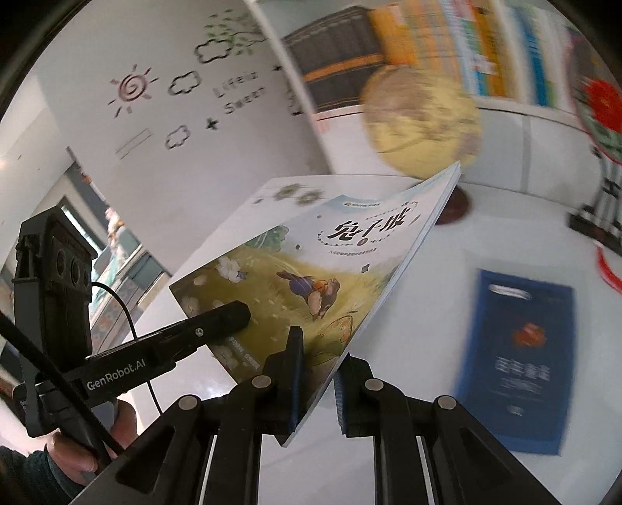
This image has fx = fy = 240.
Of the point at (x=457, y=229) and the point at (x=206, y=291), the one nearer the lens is the point at (x=206, y=291).
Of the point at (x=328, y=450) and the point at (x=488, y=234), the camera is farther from the point at (x=488, y=234).
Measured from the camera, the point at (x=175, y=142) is 114 centimeters away.
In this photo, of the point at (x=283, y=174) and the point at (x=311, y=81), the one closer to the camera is the point at (x=311, y=81).
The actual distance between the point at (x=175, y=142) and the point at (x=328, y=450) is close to 164 centimeters.
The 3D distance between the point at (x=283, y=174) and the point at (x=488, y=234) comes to 182 centimeters.
